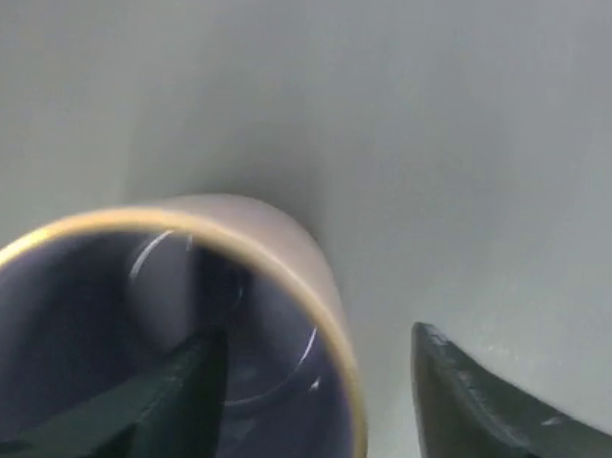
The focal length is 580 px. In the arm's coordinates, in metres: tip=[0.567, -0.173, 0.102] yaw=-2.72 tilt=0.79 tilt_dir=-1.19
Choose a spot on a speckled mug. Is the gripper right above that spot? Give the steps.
Speckled mug: at (26, 341)
Going straight down, the gripper lands at: (310, 298)
Offset right in the image ≈ -0.065 m
Offset up in the image ≈ 0.004 m
Image right, in the arm's axes = (cos(yaw), sin(yaw)) = (cos(-2.72), sin(-2.72)) = (-0.912, -0.409)
Image up, in the arm's axes = (-sin(yaw), cos(yaw)) = (0.409, -0.912)
Move = offset right × image right + offset up × image up = -0.065 × (-0.912, -0.409) + 0.004 × (0.409, -0.912) = (0.061, 0.023) m
New position = tip + move = (0.567, -0.173) + (0.061, 0.023) = (0.628, -0.150) m
Length of the move = √(0.061² + 0.023²) = 0.065 m
Lined up (within 0.02 m)? 0.065 ≥ 0.02, so no
